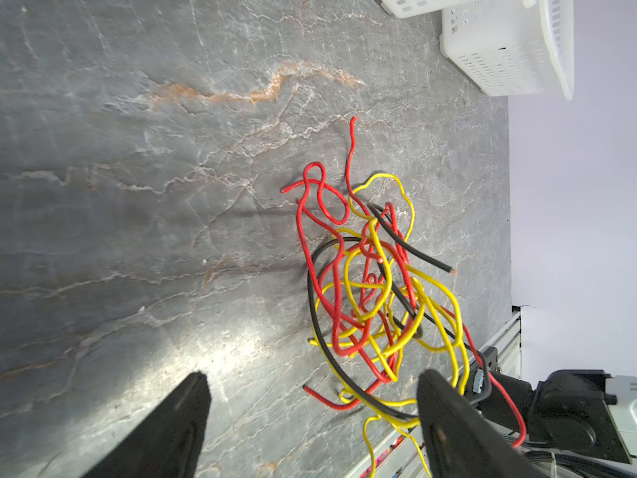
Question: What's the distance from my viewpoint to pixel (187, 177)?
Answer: 134 mm

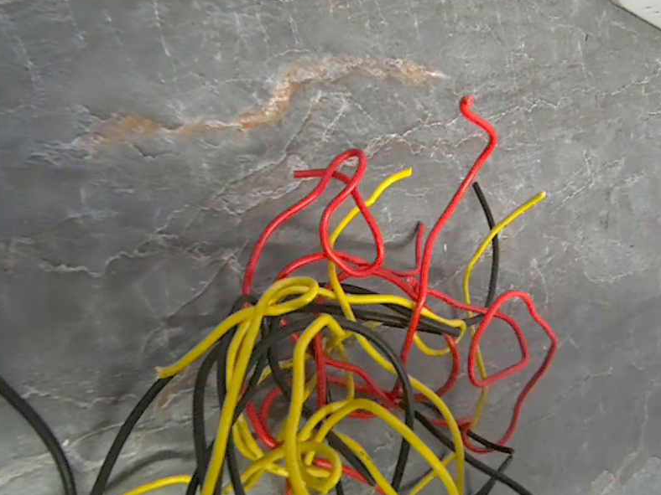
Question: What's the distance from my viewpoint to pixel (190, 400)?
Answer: 202 mm

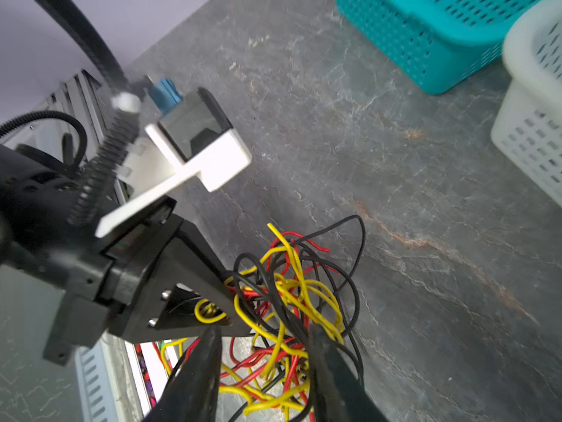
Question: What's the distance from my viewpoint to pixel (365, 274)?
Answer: 246 mm

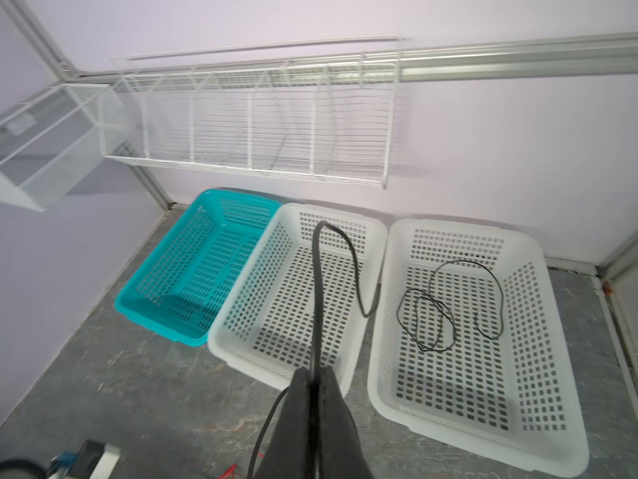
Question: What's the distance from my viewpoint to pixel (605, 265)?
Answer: 574 mm

